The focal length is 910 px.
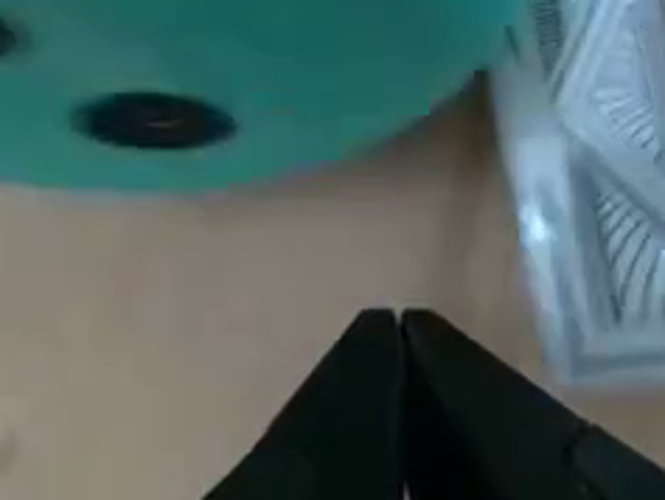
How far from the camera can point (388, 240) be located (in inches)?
5.21

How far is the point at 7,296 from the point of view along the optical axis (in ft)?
0.506

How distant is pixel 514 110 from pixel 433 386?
1.82 inches

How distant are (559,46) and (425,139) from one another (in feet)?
0.081

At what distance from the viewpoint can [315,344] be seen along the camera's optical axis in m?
0.136

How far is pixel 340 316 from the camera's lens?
0.135m

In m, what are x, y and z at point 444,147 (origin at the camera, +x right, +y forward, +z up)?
(0.016, 0.129, 0.015)

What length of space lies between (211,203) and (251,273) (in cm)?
1.3

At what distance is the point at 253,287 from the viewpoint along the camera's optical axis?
13.9 centimetres

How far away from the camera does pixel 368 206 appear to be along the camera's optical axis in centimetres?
13.3

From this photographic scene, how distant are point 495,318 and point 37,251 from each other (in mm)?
77

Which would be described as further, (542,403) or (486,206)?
(486,206)

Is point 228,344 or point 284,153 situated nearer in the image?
point 284,153

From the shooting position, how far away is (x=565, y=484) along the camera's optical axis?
6.6 centimetres

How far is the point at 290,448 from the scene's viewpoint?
7.2cm

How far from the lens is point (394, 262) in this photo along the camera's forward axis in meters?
0.132

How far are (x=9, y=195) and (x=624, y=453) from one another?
0.381ft

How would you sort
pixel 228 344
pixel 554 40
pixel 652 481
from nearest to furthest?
1. pixel 652 481
2. pixel 554 40
3. pixel 228 344

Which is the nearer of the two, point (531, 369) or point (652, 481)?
point (652, 481)

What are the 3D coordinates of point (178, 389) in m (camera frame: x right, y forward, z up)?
(-0.024, 0.144, -0.022)

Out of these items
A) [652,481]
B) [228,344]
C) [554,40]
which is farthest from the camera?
[228,344]

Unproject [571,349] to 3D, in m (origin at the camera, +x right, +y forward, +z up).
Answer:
(0.029, 0.115, -0.012)
